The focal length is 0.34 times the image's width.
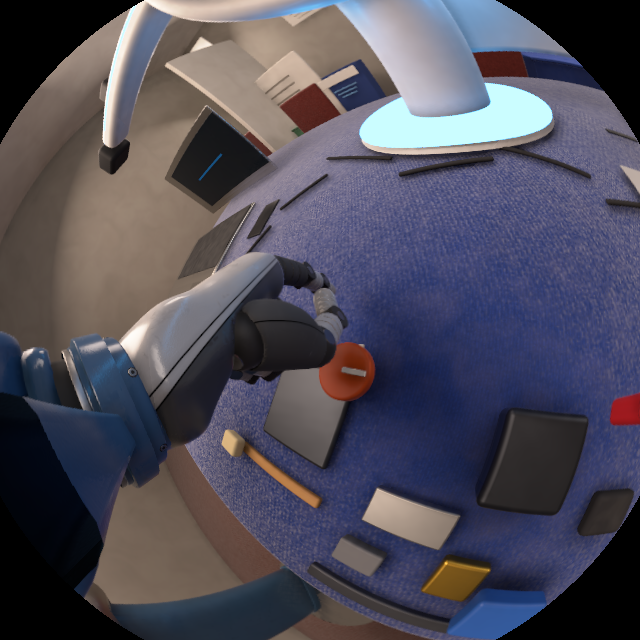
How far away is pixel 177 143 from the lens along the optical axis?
192.3 cm

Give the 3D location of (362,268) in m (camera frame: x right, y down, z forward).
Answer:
(0.066, -0.080, 0.333)

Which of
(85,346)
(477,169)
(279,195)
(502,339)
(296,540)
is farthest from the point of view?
(279,195)

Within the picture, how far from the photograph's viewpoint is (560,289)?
0.463 ft

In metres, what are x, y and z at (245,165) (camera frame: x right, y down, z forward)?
(-0.366, -0.759, 0.853)

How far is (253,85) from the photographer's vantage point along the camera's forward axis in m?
1.47

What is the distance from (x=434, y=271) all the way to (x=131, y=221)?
3089 mm

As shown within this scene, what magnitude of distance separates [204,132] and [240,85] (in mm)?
1997

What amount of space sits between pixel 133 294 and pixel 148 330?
2.90 meters

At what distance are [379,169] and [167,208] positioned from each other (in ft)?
9.58

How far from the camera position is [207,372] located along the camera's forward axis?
0.249ft

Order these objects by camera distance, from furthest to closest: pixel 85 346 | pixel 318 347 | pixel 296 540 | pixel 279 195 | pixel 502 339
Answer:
pixel 279 195 > pixel 296 540 > pixel 502 339 > pixel 318 347 > pixel 85 346

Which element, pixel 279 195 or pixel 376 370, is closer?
pixel 376 370

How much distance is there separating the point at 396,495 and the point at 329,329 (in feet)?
0.62

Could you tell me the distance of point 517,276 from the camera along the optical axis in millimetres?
183

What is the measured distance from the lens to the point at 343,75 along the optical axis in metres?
1.27

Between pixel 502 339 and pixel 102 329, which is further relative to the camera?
pixel 102 329

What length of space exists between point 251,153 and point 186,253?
86.91 inches

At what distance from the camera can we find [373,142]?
1.401 ft

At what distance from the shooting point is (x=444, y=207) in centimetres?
27.9

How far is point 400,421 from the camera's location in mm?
214

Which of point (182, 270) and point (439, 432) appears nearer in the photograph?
point (439, 432)

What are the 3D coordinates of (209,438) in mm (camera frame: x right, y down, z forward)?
(-250, 268, 405)
